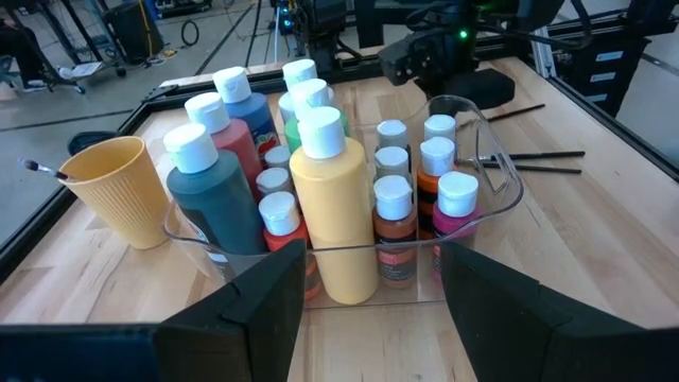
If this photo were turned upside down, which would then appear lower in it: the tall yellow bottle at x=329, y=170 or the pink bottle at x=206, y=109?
the pink bottle

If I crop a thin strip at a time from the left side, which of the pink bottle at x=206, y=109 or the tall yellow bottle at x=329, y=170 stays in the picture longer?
the tall yellow bottle

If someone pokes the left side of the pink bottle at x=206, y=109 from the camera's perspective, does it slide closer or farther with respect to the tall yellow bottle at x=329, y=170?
closer

